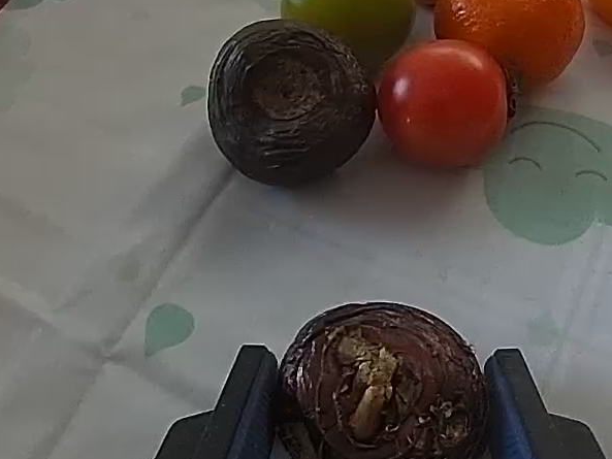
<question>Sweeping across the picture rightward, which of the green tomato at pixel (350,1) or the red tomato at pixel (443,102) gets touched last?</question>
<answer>the red tomato</answer>
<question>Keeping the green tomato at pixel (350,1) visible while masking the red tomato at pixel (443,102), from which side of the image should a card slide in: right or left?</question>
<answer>right</answer>
